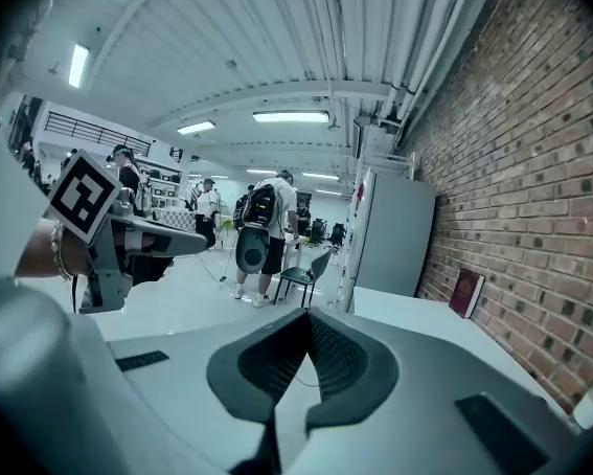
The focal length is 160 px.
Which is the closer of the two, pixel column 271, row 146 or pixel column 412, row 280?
Pixel column 412, row 280
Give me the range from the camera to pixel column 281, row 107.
2.2 meters
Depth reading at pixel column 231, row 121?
2.9 meters
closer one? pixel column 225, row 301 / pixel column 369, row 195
Pixel column 369, row 195
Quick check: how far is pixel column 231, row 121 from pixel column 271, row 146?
1.2 meters
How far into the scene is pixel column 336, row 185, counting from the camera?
4.2 meters
